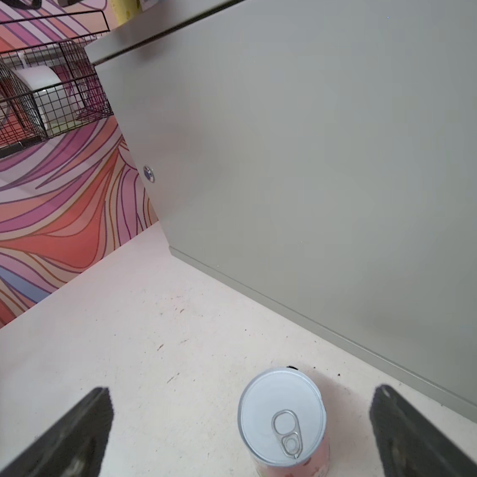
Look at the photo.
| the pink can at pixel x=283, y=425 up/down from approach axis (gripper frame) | Down by 142mm |
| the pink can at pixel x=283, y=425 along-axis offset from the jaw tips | 79mm |
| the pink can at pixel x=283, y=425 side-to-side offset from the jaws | Right by 37mm |
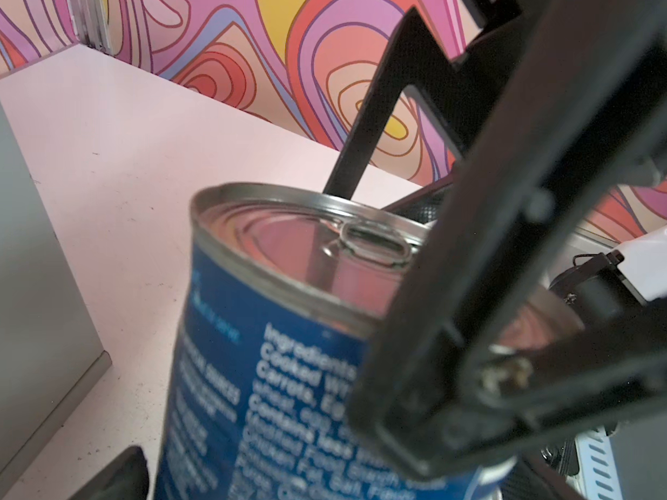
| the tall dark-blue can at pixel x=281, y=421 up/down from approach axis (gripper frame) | Up by 44mm |
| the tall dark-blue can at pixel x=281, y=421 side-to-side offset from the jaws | Left by 6mm |
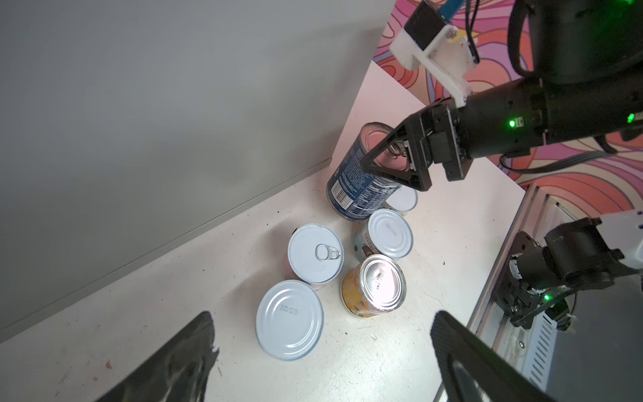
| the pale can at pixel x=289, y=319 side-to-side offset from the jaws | Left by 36mm |
